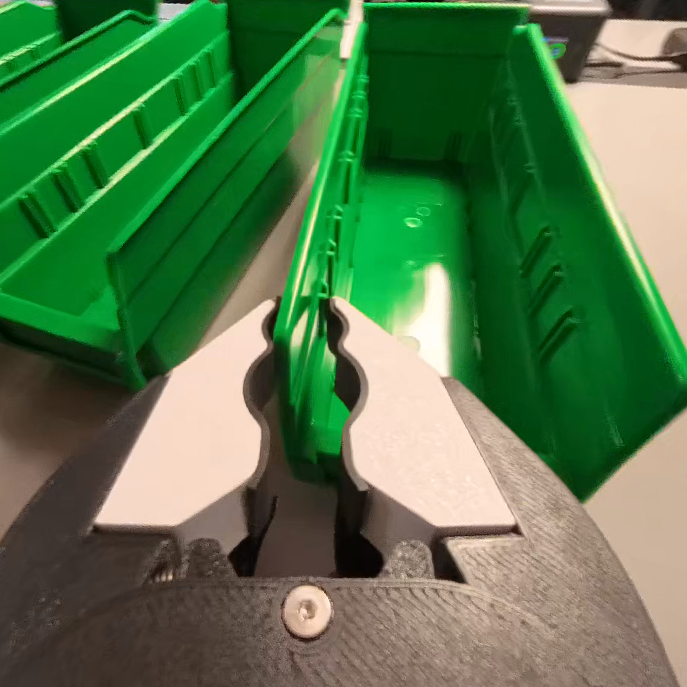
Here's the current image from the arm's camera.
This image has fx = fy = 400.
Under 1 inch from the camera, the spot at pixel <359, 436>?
no
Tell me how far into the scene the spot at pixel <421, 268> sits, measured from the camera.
10.5 inches
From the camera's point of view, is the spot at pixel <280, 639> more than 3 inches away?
no
